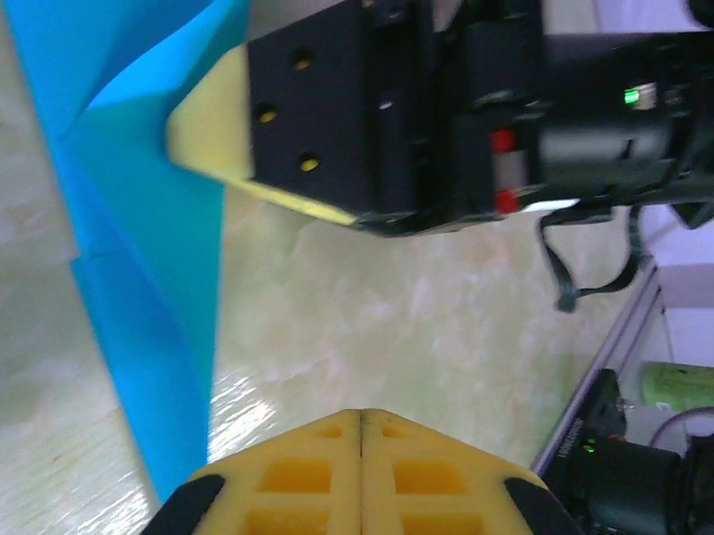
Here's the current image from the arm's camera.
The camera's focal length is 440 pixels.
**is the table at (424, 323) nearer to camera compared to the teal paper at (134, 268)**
Nope.

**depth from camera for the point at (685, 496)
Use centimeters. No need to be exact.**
27 centimeters.

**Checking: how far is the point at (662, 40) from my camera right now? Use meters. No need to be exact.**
0.13 meters.

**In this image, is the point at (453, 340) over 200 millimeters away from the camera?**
Yep.

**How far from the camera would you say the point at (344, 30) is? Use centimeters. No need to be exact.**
12 centimeters.

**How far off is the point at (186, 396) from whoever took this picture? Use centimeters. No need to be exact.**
14 centimeters.

